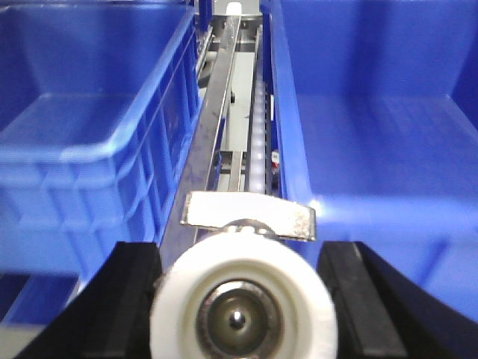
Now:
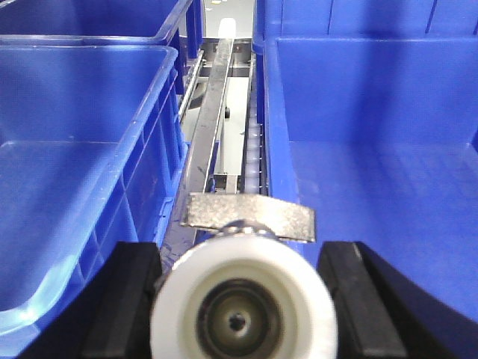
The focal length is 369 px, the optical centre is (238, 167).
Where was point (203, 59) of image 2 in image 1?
[212, 34]
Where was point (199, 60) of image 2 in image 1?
[209, 35]
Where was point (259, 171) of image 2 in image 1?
[265, 117]
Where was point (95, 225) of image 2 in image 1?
[144, 114]
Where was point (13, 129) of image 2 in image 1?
[49, 82]
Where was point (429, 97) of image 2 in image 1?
[413, 51]
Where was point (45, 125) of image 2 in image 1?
[77, 78]
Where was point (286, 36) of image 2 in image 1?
out of view
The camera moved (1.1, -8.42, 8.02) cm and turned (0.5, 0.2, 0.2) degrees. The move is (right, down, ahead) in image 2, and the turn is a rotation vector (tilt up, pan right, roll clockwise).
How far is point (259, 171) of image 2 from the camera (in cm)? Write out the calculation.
Match in image 1: (265, 117)
Lens distortion: small
With the camera's turn undone = (265, 117) rotated by (-0.5, -0.2, -0.2) degrees = (264, 120)
Shift in y = 120 - 171 = -51 px
Pixels from centre = 120 - 167 = -47 px
Depth = (focal length · move down - pixels from centre · move ahead) / shift = (369 · (-8.42) - (-47) · 8.02) / (-51) = (-3106.98 - (-376.94)) / (-51) = -2730.04 / (-51) = 53.5 cm
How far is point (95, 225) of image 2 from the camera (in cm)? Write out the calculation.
Match in image 1: (144, 114)
Lens distortion: small
With the camera's turn undone = (144, 114) rotated by (-0.5, -0.2, -0.2) degrees = (143, 118)
Shift in y = 118 - 225 = -107 px
Pixels from centre = 118 - 167 = -49 px
Depth = (focal length · move down - pixels from centre · move ahead) / shift = (369 · (-8.42) - (-49) · 8.02) / (-107) = (-3106.98 - (-392.98)) / (-107) = -2714 / (-107) = 25.4 cm
